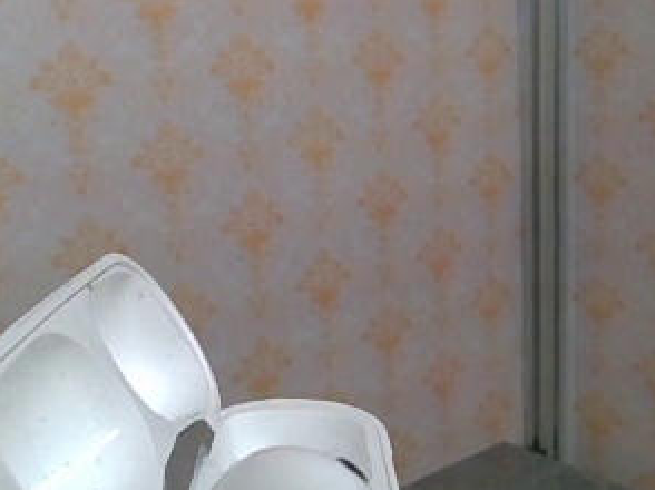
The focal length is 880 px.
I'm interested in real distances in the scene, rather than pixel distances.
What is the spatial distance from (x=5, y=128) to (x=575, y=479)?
0.618 metres

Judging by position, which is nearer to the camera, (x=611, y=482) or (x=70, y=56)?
(x=70, y=56)

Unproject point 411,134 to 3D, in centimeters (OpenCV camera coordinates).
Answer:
(7.6, -10.1, 81.2)

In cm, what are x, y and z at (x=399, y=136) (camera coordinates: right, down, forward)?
(6.5, -9.8, 80.2)

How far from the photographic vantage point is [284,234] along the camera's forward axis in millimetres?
734

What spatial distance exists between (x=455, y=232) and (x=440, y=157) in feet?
0.257

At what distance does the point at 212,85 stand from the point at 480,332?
0.399 metres

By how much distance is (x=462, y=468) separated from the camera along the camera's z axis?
88.9cm

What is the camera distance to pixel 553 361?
3.073ft

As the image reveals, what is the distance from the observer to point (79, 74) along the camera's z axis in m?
0.603

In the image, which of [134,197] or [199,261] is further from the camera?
[199,261]

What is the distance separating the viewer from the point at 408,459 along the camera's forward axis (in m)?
0.864

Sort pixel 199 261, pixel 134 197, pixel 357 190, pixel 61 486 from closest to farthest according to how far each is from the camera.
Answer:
1. pixel 61 486
2. pixel 134 197
3. pixel 199 261
4. pixel 357 190

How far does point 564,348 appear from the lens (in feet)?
3.062

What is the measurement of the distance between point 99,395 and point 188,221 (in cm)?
60.6

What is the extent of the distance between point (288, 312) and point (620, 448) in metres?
0.400

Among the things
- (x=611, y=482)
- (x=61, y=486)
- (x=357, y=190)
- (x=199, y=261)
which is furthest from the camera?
(x=611, y=482)

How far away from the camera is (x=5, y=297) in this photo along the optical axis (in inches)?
23.18

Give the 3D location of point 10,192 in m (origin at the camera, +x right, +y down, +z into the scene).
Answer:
(-0.216, -0.036, 0.583)

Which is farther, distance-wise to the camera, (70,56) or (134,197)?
(134,197)

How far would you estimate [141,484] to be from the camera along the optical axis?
0.072m

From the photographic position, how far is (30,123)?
0.586 m

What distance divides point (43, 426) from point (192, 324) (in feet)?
2.069
